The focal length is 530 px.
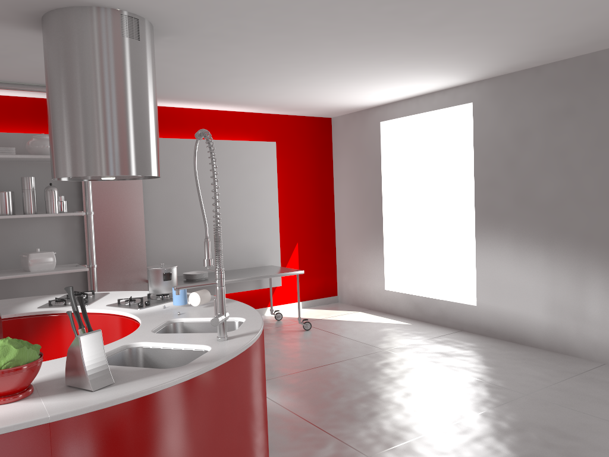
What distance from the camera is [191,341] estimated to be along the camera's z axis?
2279 mm

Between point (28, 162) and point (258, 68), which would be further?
point (28, 162)

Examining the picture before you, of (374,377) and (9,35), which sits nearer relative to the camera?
(9,35)

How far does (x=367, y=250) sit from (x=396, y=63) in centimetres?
294

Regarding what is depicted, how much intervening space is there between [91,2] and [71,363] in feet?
6.89

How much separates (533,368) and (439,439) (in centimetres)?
163

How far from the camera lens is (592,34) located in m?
3.85

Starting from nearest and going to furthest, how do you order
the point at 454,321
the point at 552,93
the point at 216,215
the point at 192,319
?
1. the point at 216,215
2. the point at 192,319
3. the point at 552,93
4. the point at 454,321

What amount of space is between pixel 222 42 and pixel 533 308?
12.0 ft

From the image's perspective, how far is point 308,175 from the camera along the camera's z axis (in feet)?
23.6

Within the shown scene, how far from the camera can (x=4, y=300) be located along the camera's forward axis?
3506 mm

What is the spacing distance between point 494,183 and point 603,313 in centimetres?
154

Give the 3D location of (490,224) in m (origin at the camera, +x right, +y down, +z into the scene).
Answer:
(1.87, -0.04, 5.30)

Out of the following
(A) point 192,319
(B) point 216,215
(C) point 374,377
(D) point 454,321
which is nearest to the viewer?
(B) point 216,215

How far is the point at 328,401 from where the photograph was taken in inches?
151

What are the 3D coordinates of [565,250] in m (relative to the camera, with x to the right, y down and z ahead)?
(2.31, 0.20, 4.66)

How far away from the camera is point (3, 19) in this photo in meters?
3.11

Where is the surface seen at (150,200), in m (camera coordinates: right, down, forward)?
(-1.66, -0.30, 5.69)

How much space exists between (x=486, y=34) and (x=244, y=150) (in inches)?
129

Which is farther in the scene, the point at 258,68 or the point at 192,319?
the point at 258,68

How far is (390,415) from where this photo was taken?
11.7 feet

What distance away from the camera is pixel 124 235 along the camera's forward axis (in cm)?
548

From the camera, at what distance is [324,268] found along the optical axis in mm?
7369
